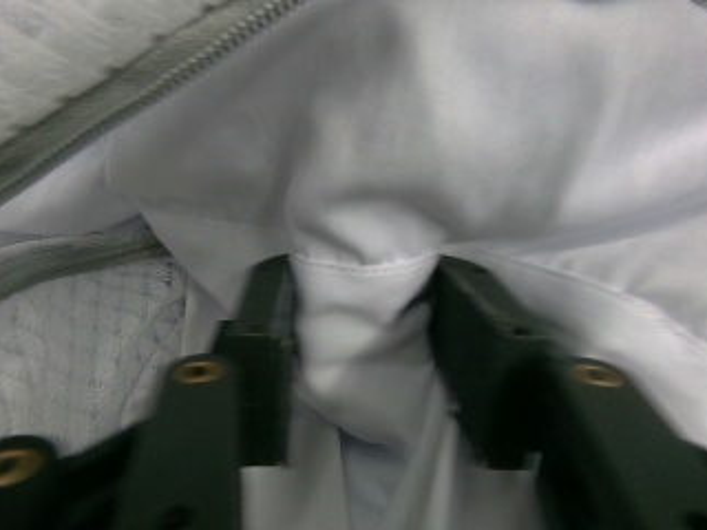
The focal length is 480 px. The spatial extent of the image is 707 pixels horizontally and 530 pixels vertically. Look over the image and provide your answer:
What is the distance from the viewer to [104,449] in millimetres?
61

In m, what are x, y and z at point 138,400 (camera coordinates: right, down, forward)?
(-0.056, 0.035, 0.120)

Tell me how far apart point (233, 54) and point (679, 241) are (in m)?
0.10

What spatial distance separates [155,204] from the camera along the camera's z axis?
115mm

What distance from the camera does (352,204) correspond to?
0.306 ft

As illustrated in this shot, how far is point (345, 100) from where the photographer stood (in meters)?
0.09

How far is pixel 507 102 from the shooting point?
0.09 meters

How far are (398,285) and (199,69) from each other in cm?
5.5

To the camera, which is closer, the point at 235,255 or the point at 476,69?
the point at 476,69

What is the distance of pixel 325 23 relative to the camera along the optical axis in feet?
0.28

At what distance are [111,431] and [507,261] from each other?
0.10 m

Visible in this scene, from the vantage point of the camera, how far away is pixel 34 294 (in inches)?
4.98

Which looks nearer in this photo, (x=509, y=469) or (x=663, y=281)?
(x=509, y=469)

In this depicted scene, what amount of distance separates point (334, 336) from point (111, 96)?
0.06 meters

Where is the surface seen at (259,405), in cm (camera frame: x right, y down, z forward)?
(-1.5, 2.3, 7.6)

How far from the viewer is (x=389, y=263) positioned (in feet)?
0.32
